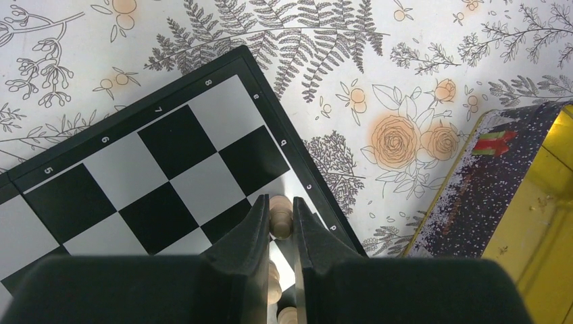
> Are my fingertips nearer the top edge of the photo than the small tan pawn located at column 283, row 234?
Yes.
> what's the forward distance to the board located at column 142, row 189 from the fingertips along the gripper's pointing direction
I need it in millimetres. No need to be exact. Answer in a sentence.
Measured along the approach axis, the fingertips are short of the board by 11 millimeters.
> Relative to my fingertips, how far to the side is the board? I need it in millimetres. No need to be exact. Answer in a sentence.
Centering the tool tip on the board calls for a sideways translation of 79 millimeters left.
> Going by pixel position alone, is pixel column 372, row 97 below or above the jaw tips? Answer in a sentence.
Pixel column 372, row 97 appears above the jaw tips in the frame.
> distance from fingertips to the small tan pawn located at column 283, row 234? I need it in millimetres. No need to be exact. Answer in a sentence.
Right now, the small tan pawn located at column 283, row 234 is 20 millimeters from the gripper tips.
